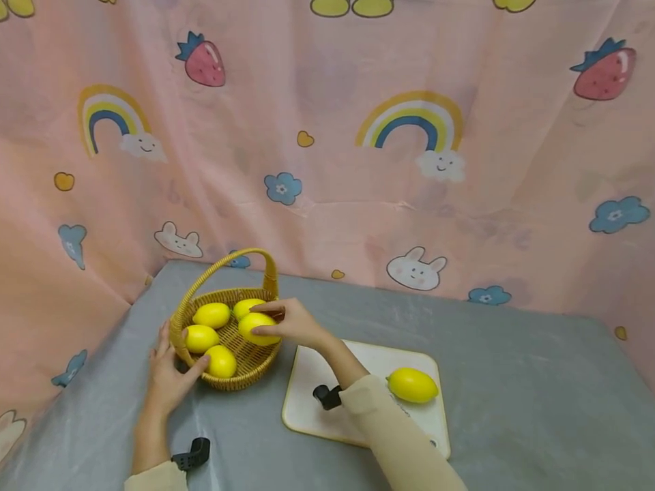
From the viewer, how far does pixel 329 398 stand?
0.494 metres

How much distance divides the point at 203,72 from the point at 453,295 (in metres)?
0.719

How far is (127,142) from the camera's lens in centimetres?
61.2

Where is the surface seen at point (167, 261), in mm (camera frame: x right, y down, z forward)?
(-421, 46, 822)

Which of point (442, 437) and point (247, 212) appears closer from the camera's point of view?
point (442, 437)

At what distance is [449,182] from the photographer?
2.194 feet

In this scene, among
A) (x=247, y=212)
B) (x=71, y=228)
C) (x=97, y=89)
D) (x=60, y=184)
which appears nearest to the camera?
(x=60, y=184)

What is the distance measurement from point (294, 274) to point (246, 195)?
0.823 feet

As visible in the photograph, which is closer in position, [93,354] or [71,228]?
[71,228]

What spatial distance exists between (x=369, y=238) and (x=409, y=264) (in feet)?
0.374

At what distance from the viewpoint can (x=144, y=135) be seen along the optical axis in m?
0.605

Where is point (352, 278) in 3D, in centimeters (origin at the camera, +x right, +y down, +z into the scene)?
(5.9, 8.9, 80.4)

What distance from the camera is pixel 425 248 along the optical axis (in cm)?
75.3

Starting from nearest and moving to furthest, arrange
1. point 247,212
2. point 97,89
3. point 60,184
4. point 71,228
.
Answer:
1. point 60,184
2. point 71,228
3. point 97,89
4. point 247,212

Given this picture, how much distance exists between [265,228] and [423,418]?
1.605ft

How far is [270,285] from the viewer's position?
0.662 meters

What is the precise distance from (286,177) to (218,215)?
0.193m

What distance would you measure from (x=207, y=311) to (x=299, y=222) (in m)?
0.283

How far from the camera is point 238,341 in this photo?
0.634 m

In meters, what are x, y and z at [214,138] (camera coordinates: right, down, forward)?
(-0.216, -0.229, 0.610)

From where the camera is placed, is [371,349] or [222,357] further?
[371,349]

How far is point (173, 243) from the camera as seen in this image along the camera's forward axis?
787 mm

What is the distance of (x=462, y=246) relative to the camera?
29.15 inches
